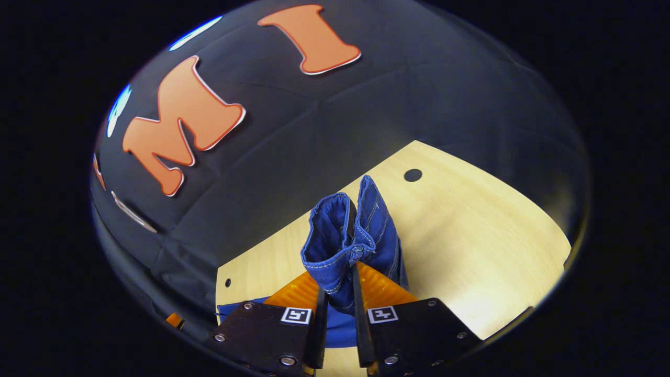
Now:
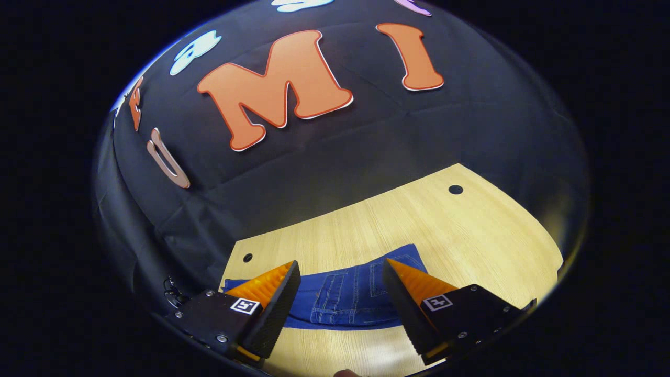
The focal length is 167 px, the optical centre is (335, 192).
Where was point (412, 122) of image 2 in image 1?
[330, 111]
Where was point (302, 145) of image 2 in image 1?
[218, 174]
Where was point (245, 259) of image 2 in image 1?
[226, 285]
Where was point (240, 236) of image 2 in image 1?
[219, 263]
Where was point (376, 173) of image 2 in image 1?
[310, 179]
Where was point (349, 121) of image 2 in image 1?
[254, 134]
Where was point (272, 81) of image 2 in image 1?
[167, 124]
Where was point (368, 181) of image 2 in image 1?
[305, 189]
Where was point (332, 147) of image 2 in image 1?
[247, 168]
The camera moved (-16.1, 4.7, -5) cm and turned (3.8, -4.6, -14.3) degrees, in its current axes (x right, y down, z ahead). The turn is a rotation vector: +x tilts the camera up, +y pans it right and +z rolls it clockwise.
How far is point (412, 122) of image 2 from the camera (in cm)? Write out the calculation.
Match in image 1: (330, 111)
Lens distortion: too large to triangulate
Depth ≈ 42.7 cm
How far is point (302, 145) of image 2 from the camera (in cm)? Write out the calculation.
Match in image 1: (218, 174)
Lens distortion: too large to triangulate
Depth ≈ 42.3 cm
